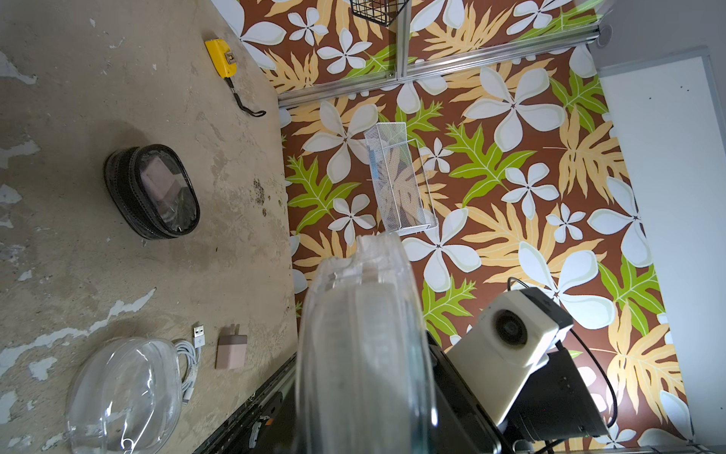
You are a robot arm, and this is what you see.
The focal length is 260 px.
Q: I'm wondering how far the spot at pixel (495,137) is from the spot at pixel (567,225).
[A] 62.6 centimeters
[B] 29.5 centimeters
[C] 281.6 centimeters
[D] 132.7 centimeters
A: B
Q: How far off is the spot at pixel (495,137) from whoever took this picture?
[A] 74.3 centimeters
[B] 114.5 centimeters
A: A
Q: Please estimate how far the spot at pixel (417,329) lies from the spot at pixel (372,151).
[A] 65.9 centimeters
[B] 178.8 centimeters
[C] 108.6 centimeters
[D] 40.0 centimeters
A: A
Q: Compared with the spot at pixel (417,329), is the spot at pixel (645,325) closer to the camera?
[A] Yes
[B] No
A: B
